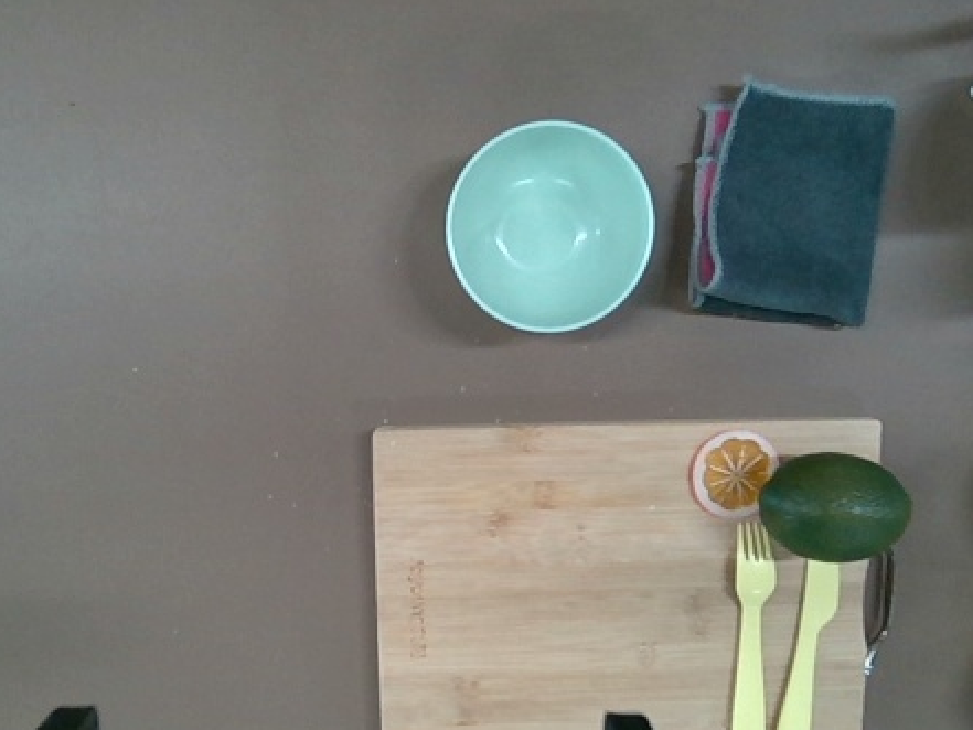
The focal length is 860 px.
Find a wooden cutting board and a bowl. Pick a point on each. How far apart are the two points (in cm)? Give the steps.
Wooden cutting board: pixel (554, 572), depth ≈ 56.0 cm
Bowl: pixel (550, 221), depth ≈ 52.5 cm
Offset in the image plane ≈ 22.2 cm
Depth offset = 56.0 − 52.5 = 3.5 cm
Distance = √(offset in the image plane² + depth offset²) = √(22.2² + 3.5²) = 22.5 cm
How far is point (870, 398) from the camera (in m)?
0.56
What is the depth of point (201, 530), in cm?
57.1
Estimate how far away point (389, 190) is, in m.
0.54
